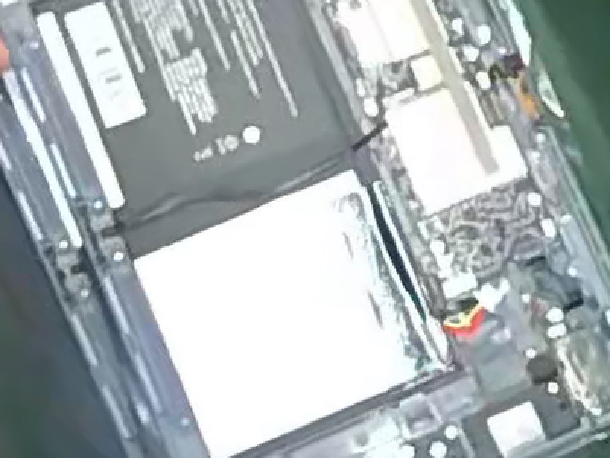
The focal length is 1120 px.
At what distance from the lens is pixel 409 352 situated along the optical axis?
0.391m

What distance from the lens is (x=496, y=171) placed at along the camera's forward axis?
15.51 inches

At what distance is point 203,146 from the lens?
393mm

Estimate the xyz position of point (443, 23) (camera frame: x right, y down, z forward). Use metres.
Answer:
(0.050, -0.074, 0.396)

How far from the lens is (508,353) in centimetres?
39.0

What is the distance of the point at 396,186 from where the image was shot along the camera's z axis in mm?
393

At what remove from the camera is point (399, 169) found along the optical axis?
1.289ft

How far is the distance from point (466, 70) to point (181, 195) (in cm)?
11.0

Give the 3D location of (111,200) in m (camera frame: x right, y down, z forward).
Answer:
(-0.067, -0.010, 0.390)

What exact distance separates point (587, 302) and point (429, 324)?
0.183 ft

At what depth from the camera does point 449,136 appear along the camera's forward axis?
395mm

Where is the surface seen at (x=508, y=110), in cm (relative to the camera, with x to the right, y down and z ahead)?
(7.3, -4.2, 39.5)

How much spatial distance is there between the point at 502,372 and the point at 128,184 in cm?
14.5

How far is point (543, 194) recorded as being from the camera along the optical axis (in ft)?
1.289

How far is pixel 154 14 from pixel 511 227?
14.7 cm

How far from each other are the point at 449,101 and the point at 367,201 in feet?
0.153

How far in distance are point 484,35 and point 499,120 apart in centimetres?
3.1

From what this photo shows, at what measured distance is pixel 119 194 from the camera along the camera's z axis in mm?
391
